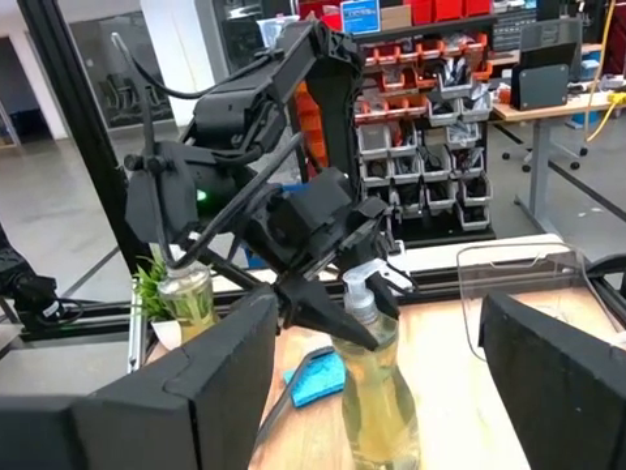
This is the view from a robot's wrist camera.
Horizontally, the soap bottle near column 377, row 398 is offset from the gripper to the right.
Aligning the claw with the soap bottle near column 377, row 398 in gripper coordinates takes 27 millimetres right and 212 millimetres down.
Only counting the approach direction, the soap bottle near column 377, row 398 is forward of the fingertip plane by 206 millimetres.
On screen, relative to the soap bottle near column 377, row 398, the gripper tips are higher.
